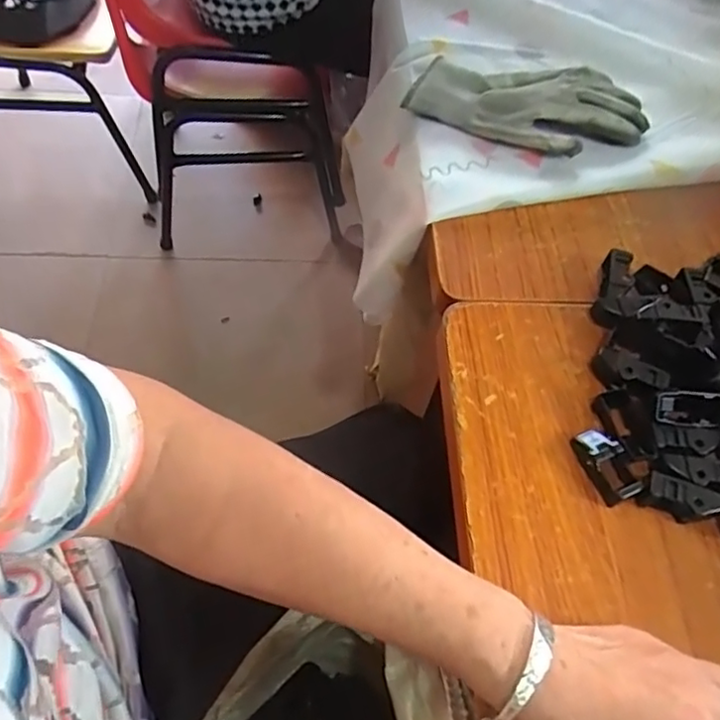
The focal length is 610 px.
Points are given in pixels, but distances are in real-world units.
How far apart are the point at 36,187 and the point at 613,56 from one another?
3.533 feet

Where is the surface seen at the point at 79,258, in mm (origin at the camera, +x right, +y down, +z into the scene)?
(-539, -196, 1166)

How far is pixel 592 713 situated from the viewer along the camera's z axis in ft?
0.906

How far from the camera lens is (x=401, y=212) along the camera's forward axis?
54.1cm

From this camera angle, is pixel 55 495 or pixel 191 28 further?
pixel 191 28

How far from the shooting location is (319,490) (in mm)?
320

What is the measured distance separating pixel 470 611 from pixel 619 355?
21.7cm

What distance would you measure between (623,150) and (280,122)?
2.005ft

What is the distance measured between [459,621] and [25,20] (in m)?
1.194

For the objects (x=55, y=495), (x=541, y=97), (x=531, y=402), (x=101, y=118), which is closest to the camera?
(x=55, y=495)

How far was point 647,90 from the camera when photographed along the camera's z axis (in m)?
0.596

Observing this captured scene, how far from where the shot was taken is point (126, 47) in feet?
3.046

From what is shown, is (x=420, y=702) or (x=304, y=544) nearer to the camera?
(x=304, y=544)

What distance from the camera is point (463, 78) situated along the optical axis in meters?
0.570

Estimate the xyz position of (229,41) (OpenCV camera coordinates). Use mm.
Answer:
(-189, -461, 876)

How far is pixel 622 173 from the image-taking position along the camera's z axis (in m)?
0.533

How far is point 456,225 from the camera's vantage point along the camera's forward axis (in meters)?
0.503

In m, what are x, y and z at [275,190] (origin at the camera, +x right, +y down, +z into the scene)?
(-0.172, -0.343, 1.227)

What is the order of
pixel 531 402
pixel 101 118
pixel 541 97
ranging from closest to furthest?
pixel 531 402 < pixel 541 97 < pixel 101 118

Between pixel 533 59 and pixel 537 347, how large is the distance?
0.341 m

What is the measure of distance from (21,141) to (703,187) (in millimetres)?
1121

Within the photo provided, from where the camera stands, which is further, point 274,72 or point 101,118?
point 101,118

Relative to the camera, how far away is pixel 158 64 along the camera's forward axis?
90.1cm
